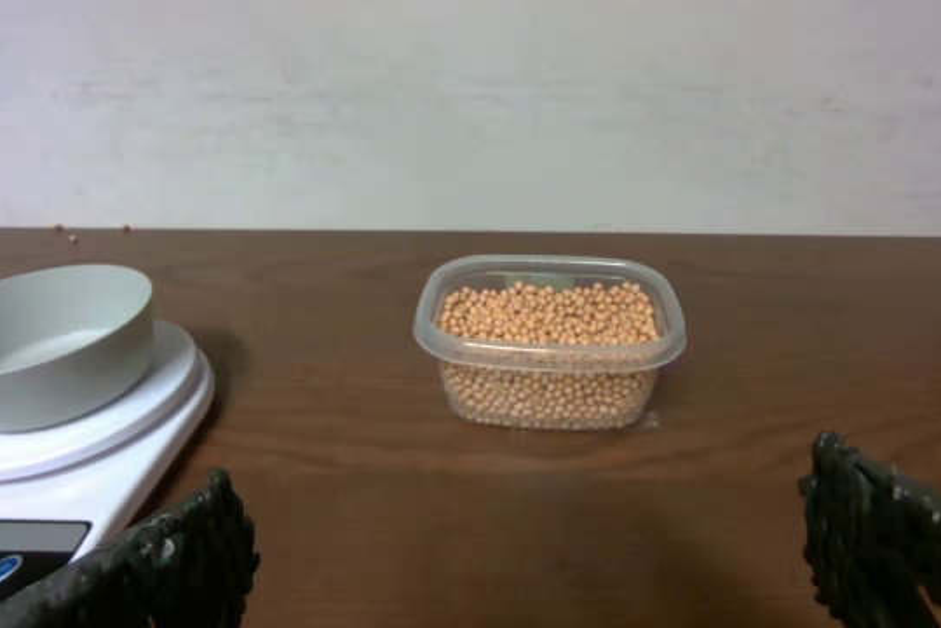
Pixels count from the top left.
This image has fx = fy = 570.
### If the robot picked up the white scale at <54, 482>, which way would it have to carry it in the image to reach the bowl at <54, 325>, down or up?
up

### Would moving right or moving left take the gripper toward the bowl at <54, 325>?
left

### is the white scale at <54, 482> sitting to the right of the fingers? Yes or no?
no

